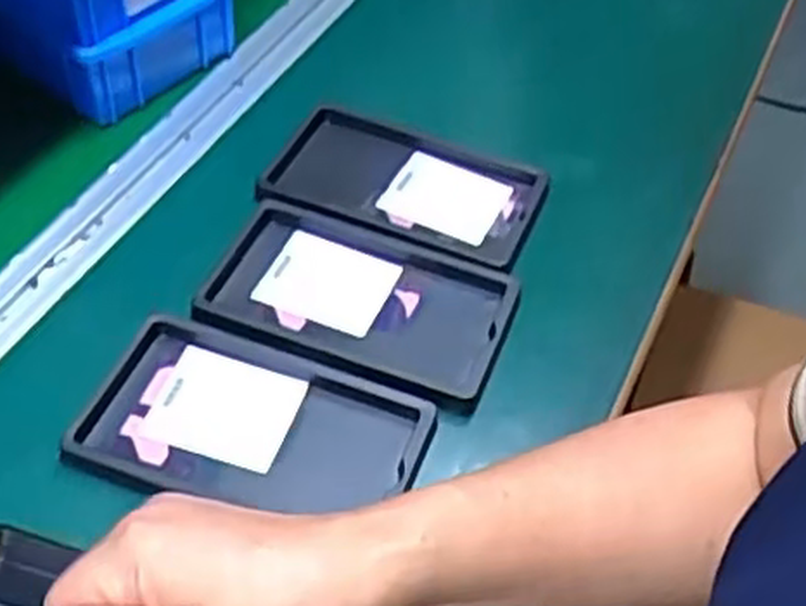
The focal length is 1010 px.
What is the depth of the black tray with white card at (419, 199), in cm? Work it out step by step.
Edges: (283, 151), (533, 225)
Real size ≈ 16.1 cm
Size in pixels = sqrt((533 - 283)^2 + (225 - 151)^2) = 261 px
Distance from the camera = focal length * real size / size in pixels = 1010 * 16.1 / 261 = 62.3 cm
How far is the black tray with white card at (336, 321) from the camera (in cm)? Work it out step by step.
Edges: (226, 254), (499, 352)
Real size ≈ 16.0 cm
Size in pixels = sqrt((499 - 226)^2 + (352 - 254)^2) = 290 px
Distance from the camera = focal length * real size / size in pixels = 1010 * 16.0 / 290 = 55.7 cm
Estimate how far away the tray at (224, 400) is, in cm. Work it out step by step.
Edges: (101, 384), (408, 488)
Real size ≈ 15.9 cm
Size in pixels = sqrt((408 - 101)^2 + (488 - 384)^2) = 324 px
Distance from the camera = focal length * real size / size in pixels = 1010 * 15.9 / 324 = 49.6 cm
